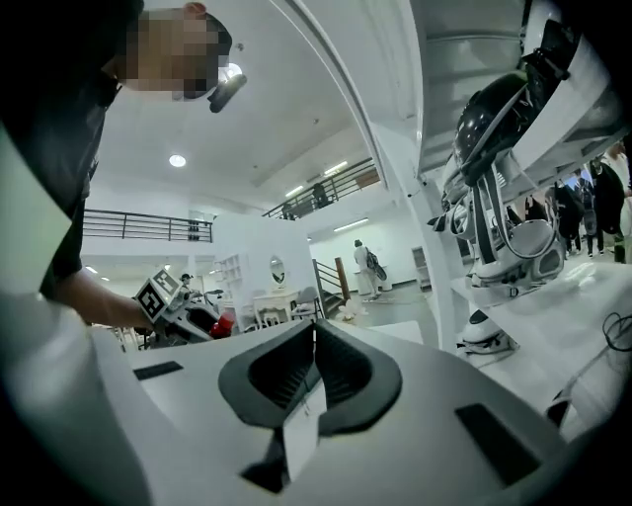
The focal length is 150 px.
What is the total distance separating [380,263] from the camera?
4618mm

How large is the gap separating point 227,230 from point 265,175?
371.6cm

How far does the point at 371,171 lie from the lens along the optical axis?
3.863 metres

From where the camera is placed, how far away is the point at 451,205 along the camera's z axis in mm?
511

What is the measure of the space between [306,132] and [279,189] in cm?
368.8

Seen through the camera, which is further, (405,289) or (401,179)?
(405,289)

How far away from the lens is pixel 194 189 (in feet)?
17.246

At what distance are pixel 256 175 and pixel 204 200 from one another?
2.614m

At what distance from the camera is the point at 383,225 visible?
4.615 meters

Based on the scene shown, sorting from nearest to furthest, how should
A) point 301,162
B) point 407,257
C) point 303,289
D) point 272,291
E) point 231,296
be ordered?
point 303,289 < point 272,291 < point 231,296 < point 407,257 < point 301,162

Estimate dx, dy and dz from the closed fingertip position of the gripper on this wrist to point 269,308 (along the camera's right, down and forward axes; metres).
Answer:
(-0.940, 1.171, 2.714)

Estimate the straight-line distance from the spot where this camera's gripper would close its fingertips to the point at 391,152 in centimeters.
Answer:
152.6

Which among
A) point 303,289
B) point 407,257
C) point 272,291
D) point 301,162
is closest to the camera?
point 303,289

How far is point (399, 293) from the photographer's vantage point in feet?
12.080

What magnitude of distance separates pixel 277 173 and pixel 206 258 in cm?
491.3

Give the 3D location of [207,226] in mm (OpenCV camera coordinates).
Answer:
(-4343, -865, 5202)

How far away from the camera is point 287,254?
10.046 feet

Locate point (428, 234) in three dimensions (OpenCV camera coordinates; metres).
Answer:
(0.839, -0.102, 0.960)

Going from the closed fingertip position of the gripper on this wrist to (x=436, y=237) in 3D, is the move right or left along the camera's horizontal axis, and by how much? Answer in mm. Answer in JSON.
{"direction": "right", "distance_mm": 891}

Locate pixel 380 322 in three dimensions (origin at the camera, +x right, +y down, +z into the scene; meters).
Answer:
(1.169, 1.343, 2.406)

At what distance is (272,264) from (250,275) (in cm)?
80.2

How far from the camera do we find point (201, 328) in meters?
0.266

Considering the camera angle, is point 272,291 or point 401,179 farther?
point 272,291

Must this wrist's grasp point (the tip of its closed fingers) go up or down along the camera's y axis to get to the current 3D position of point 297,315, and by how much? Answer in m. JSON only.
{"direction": "down", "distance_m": 1.071}

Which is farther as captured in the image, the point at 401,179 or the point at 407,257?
the point at 407,257

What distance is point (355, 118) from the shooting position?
143.5cm

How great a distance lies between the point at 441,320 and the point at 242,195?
27.498ft
